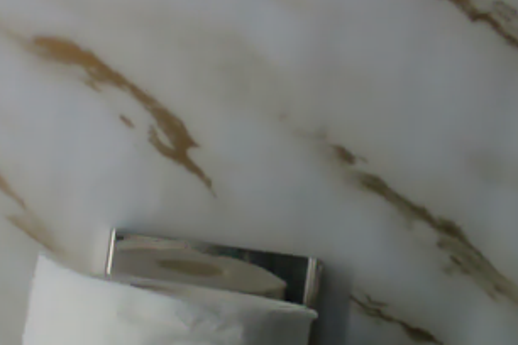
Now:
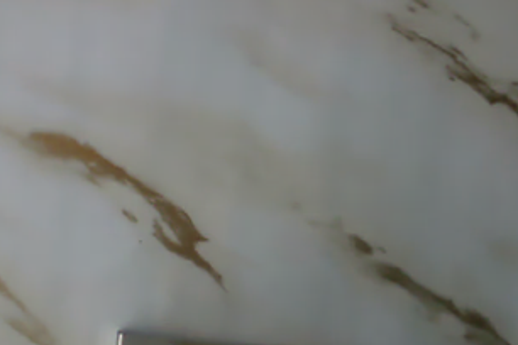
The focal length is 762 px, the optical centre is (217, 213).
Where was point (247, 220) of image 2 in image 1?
[238, 128]
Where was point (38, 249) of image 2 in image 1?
[38, 149]
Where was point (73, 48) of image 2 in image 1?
out of view
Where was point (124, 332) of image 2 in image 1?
[117, 230]
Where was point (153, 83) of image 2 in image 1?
out of view
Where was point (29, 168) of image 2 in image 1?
[33, 72]
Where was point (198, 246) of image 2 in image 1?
[190, 151]
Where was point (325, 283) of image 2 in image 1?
[309, 190]
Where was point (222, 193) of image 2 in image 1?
[215, 102]
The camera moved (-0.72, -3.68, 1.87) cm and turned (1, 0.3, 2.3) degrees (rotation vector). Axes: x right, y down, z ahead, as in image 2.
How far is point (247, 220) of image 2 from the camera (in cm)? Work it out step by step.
Same point in image 1: (238, 128)
Lens distortion: small
Corrected for the turn = (238, 128) rotated by (-1, -0.3, -2.3) degrees = (231, 141)
Disparity in y = 141 - 220 = -79 px
Pixels from centre = 141 - 213 = -72 px
Depth = (focal length × move down - pixels from centre × move ahead) / disparity = (762 × (-3.68) - (-72) × 1.87) / (-79) = (-2804.16 - (-134.64)) / (-79) = -2669.52 / (-79) = 33.8 cm
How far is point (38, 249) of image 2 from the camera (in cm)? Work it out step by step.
Same point in image 1: (38, 149)
Lens distortion: small
Corrected for the turn = (38, 149) rotated by (-1, -0.3, -2.3) degrees = (32, 170)
Disparity in y = 170 - 249 = -79 px
Pixels from centre = 170 - 213 = -43 px
Depth = (focal length × move down - pixels from centre × move ahead) / disparity = (762 × (-3.68) - (-43) × 1.87) / (-79) = (-2804.16 - (-80.41)) / (-79) = -2723.75 / (-79) = 34.5 cm
